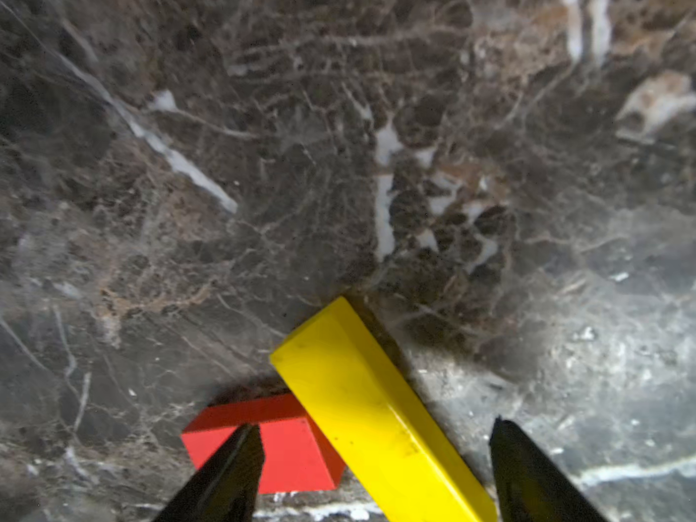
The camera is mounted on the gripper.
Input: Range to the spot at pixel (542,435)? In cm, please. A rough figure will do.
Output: 10 cm
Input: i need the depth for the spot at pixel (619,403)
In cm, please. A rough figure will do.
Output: 9 cm
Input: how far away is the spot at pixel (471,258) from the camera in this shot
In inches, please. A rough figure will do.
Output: 4 in
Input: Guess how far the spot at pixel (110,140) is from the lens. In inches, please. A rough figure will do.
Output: 5 in
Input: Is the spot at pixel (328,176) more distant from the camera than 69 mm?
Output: yes
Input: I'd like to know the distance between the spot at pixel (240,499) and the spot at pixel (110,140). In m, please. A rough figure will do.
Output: 0.12 m
